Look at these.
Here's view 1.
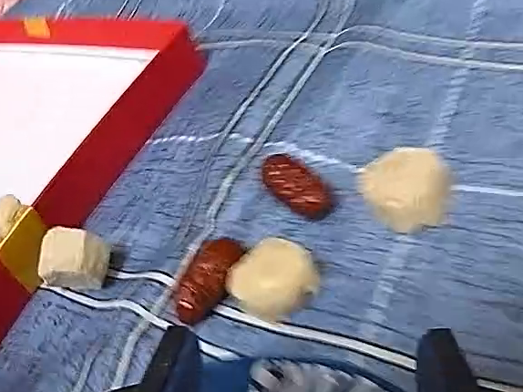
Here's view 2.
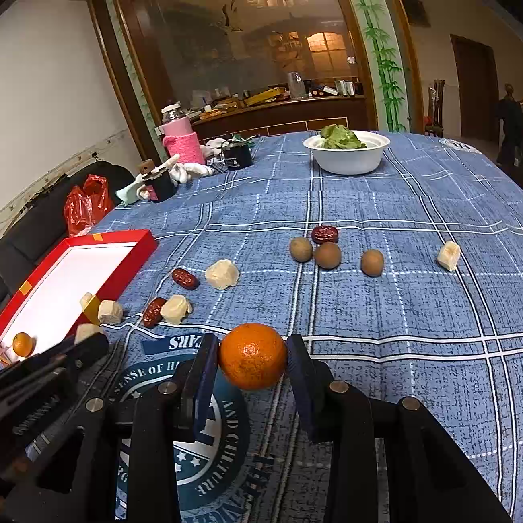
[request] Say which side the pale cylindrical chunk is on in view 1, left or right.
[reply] right
